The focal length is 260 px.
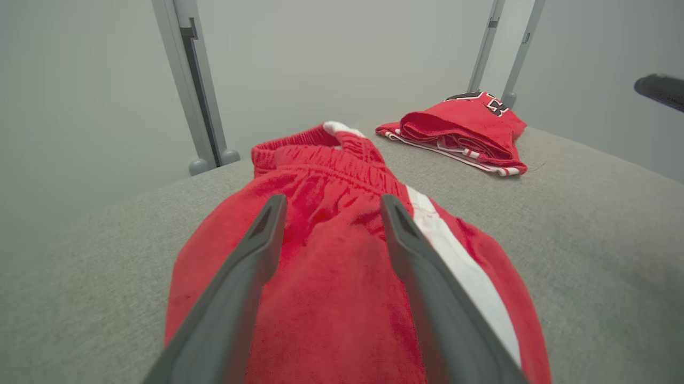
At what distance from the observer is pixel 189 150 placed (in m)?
0.53

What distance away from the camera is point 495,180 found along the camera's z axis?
27.1 centimetres

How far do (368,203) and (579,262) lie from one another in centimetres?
18.5

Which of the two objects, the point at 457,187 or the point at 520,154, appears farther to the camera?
the point at 520,154

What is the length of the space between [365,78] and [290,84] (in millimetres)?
235

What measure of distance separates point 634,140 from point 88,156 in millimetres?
1362

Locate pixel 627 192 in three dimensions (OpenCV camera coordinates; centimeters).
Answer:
(31.5, 1.0, 27.5)

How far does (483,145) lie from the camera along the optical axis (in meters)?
0.30

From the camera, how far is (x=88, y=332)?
0.447ft

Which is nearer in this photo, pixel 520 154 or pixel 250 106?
pixel 520 154

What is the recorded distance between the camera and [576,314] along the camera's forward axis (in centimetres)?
16.0

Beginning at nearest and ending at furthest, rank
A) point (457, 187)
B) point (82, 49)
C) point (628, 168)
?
point (457, 187) → point (628, 168) → point (82, 49)

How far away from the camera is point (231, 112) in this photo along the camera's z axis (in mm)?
549

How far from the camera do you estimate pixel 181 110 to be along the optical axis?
485 mm

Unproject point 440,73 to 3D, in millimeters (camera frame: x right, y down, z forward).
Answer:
(348, -398, 935)

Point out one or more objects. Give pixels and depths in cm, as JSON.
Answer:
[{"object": "shorts", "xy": [331, 175], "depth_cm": 13.8}, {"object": "jersey", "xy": [459, 123], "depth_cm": 31.1}]

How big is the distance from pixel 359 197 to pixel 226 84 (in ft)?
1.63

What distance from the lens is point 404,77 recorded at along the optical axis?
2.714 feet
